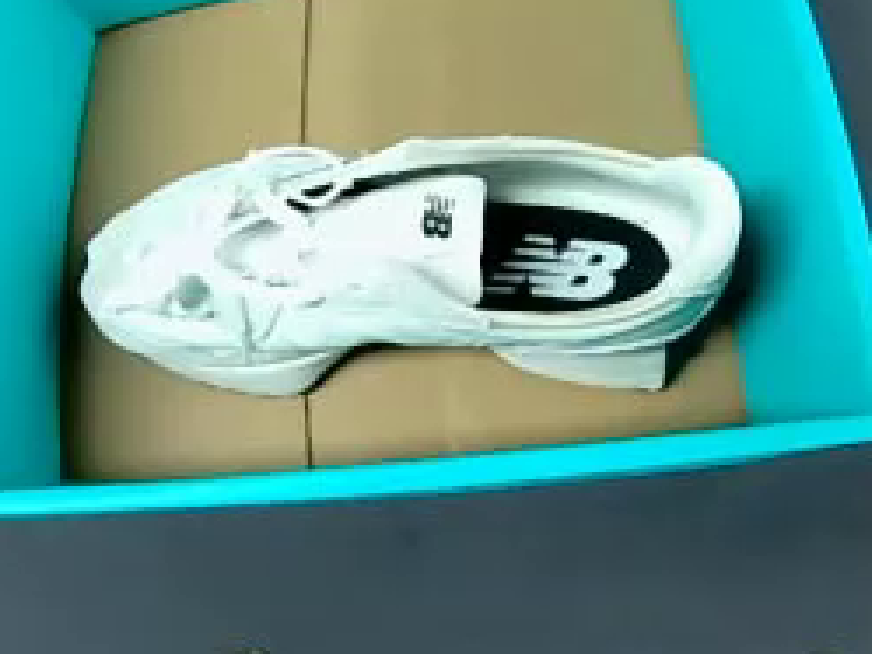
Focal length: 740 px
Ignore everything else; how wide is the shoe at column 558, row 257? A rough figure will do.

Best guess: 0.08 m.

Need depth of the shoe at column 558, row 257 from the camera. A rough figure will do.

I'd say 0.30 m.

